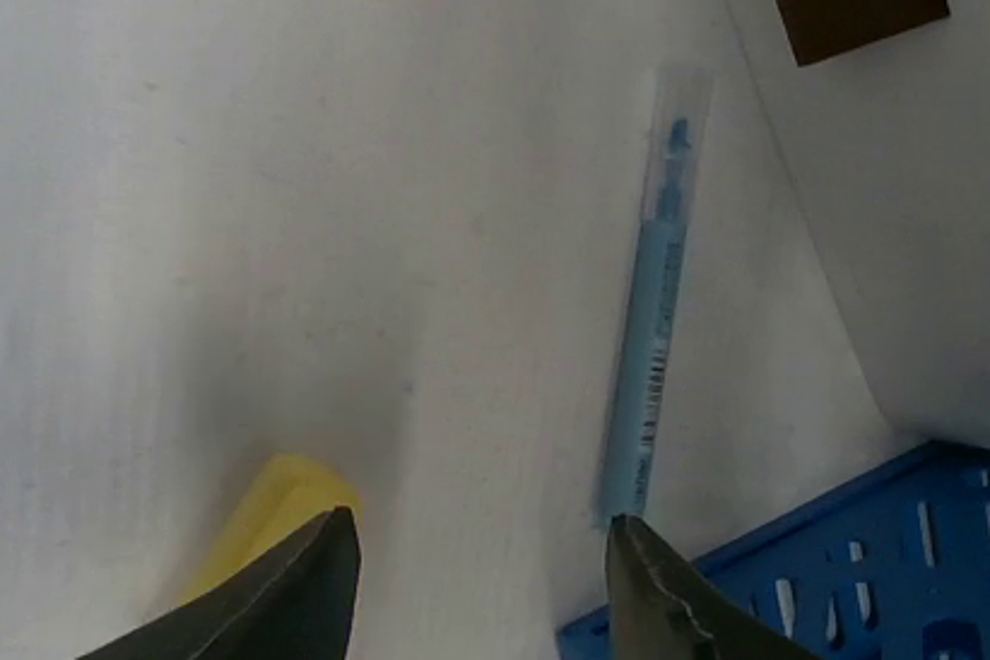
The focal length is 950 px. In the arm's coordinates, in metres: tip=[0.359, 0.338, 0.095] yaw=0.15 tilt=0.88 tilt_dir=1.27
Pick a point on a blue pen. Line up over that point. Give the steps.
Blue pen: at (680, 87)
Going straight down, the gripper lands at: (338, 464)
Error right in the picture ≈ 0.090 m
Error up in the picture ≈ 0.093 m
Picture right, in the arm's axes = (cos(yaw), sin(yaw)) = (cos(0.15), sin(0.15)) = (0.989, 0.149)
Picture up, in the arm's axes = (-sin(yaw), cos(yaw)) = (-0.149, 0.989)
Move = error right × picture right + error up × picture up = 0.090 × (0.989, 0.149) + 0.093 × (-0.149, 0.989) = (0.075, 0.105) m
New position = tip + move = (0.359, 0.338) + (0.075, 0.105) = (0.434, 0.443) m
Length of the move = √(0.075² + 0.105²) = 0.129 m
Already lined up (within 0.02 m)? 0.129 ≥ 0.02, so no
